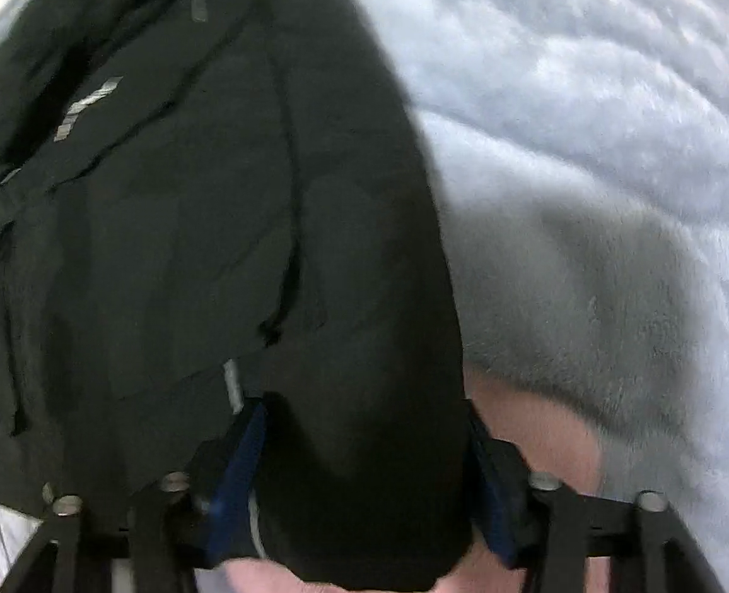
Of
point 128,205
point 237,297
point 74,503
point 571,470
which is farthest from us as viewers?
point 128,205

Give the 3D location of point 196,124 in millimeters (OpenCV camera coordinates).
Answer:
(-70, -73, 142)

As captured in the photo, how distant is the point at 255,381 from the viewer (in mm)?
107

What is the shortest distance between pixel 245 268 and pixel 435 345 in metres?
0.059

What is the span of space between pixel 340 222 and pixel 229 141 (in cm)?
6.7

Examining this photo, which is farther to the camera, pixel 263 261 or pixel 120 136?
pixel 120 136

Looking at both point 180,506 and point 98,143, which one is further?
point 98,143

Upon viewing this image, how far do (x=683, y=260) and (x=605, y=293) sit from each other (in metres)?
0.027

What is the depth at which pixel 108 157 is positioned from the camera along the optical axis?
0.520 feet

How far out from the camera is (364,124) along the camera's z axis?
0.112 metres

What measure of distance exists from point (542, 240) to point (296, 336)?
74 millimetres

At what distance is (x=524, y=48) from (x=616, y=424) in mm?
120

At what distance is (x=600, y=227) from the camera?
96 mm

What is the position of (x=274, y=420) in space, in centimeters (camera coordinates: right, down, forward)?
(-2.5, 3.4, 10.2)

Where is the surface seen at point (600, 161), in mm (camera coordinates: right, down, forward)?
(68, -39, 93)

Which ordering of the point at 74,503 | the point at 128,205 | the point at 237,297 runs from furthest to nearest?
the point at 128,205
the point at 237,297
the point at 74,503

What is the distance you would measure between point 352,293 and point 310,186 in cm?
3.6

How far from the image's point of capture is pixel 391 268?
0.314ft

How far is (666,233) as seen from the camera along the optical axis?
8.4 cm

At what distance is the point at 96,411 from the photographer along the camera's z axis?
0.128m

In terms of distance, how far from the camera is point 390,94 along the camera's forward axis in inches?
4.77

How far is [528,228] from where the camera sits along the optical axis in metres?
0.105
